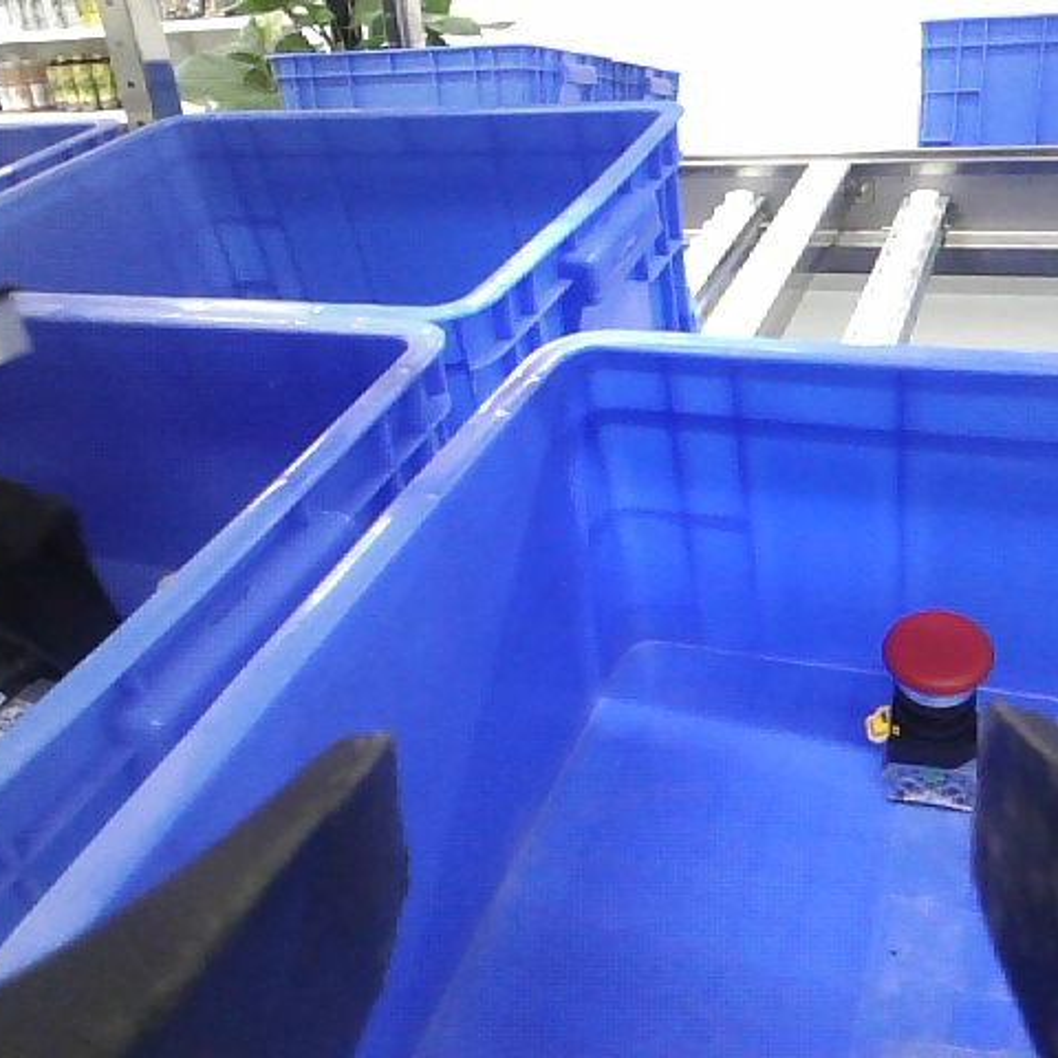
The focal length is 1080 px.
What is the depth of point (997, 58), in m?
1.119
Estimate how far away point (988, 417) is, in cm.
37.8
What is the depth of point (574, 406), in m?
0.423
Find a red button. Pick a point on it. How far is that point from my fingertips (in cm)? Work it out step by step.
Where the fingertips would meet: at (687, 799), depth ≈ 11.7 cm
Red button: at (940, 651), depth ≈ 37.5 cm
Forward = object depth - fingertip depth = 37.5 - 11.7 = 25.8 cm
Right of the fingertips ≈ 8.9 cm
Down from the fingertips ≈ 1.8 cm
Straight-line distance = √(forward² + right² + down²) = √(25.8² + 8.9² + 1.8²) = 27.4 cm
